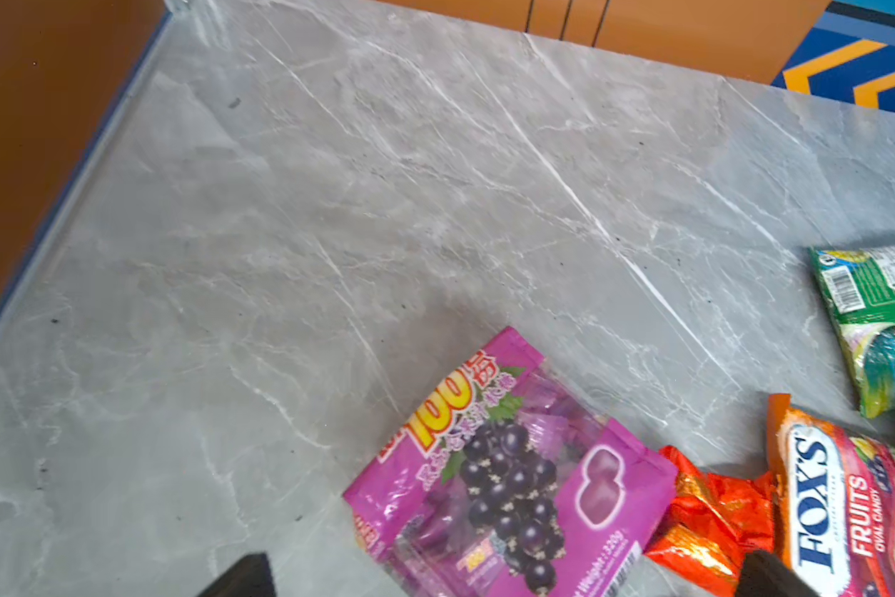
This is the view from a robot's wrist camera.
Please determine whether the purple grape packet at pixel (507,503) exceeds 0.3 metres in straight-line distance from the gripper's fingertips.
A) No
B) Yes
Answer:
A)
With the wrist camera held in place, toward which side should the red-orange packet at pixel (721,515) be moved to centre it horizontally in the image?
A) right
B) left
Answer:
B)
